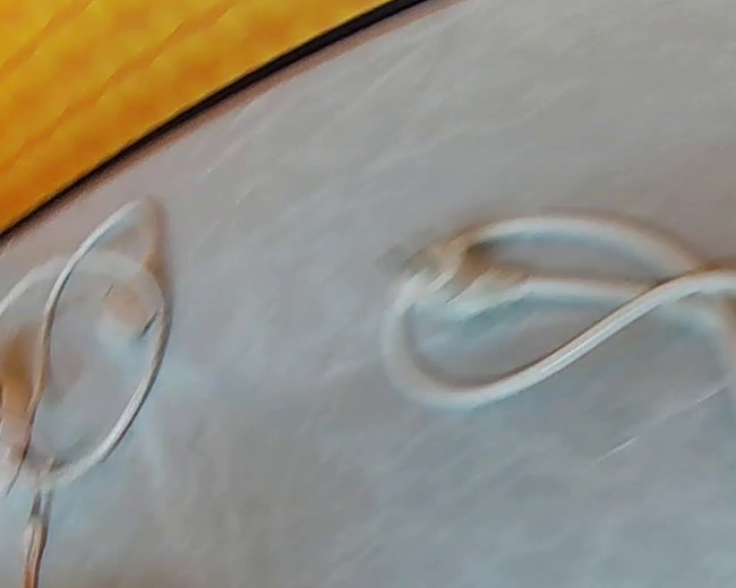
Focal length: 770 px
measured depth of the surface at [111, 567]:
43.6 centimeters
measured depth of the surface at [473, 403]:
32.8 centimeters
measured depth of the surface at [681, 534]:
25.0 centimeters
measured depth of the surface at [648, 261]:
30.4 centimeters
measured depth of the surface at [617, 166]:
33.4 centimeters
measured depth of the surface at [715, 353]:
27.1 centimeters
